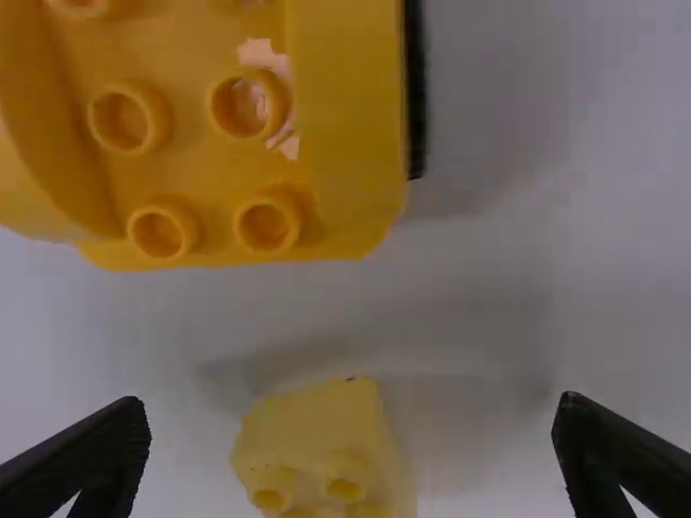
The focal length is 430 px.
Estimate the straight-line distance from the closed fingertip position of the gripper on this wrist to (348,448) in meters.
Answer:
0.011

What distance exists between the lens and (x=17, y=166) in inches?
1.88

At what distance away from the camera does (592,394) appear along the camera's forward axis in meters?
0.098

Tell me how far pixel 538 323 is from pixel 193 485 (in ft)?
0.354

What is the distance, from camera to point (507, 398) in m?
0.101

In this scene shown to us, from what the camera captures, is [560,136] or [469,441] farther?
[469,441]

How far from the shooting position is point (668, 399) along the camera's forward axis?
0.097 metres

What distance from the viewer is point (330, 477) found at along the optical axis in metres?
0.086

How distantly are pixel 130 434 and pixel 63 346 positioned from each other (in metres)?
0.033

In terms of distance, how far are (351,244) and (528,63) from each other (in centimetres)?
4.1

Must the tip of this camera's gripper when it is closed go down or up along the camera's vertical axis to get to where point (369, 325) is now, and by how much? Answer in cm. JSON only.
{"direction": "up", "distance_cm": 2.1}

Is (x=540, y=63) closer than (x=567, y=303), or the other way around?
(x=540, y=63)

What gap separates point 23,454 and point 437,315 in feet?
0.256

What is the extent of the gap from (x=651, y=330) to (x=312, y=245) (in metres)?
0.076

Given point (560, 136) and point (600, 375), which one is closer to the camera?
point (560, 136)

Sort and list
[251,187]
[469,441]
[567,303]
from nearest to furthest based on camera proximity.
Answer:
1. [251,187]
2. [567,303]
3. [469,441]

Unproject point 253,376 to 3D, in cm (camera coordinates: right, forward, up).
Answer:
(-2.3, 10.3, -2.7)

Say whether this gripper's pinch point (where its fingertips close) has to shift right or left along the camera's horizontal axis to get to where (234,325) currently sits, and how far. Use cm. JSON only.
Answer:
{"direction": "left", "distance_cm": 2.6}

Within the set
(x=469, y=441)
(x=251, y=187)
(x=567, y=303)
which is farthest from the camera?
(x=469, y=441)

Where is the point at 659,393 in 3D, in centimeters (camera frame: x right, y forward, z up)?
(7.2, 9.7, -3.0)

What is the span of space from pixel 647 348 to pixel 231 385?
9.6cm

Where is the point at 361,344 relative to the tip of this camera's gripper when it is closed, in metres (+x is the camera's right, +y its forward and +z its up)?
(0.003, 0.001, 0.017)

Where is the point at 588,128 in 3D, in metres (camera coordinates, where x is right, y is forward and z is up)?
(0.041, 0.071, 0.023)

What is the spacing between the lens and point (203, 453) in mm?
118

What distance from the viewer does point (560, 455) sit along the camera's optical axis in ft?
0.303

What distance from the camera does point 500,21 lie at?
65 millimetres

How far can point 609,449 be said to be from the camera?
0.075 meters
